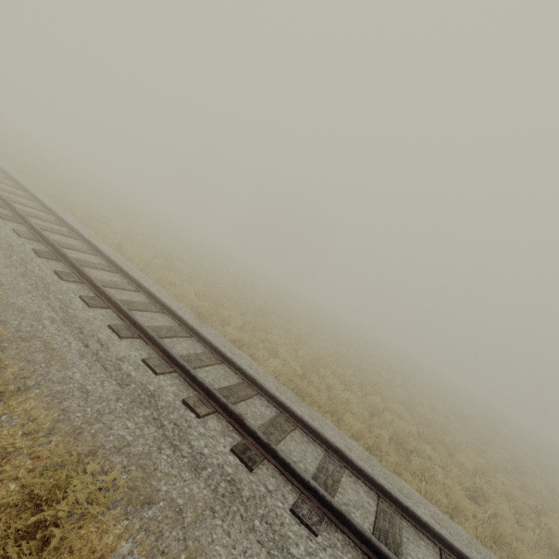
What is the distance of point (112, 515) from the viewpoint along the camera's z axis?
295 centimetres

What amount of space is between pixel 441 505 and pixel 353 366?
8.40 m

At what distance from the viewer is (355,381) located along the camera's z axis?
40.7 ft

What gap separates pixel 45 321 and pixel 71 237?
533cm

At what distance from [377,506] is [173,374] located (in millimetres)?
4077

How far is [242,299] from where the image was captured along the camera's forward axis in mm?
15186

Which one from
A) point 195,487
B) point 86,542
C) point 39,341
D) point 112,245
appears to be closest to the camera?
point 86,542

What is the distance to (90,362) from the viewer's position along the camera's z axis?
4.65 m

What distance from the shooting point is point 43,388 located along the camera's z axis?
12.5ft

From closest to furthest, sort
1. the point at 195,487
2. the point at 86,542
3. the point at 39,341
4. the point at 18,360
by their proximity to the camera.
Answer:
the point at 86,542 → the point at 195,487 → the point at 18,360 → the point at 39,341

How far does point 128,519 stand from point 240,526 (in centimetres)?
124

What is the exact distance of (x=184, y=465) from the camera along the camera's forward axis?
150 inches

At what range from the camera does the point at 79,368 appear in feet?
14.4

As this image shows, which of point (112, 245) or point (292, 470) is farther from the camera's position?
point (112, 245)

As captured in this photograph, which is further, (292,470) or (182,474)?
(292,470)

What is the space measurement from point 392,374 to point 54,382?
20180 millimetres

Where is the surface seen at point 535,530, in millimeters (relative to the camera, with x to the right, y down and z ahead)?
(7682, 7536, 8877)

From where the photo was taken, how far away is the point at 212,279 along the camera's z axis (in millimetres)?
16978

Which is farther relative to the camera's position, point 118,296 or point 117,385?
point 118,296

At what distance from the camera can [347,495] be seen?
15.7 ft

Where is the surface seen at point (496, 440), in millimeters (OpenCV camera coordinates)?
(13926, 10351, 18943)
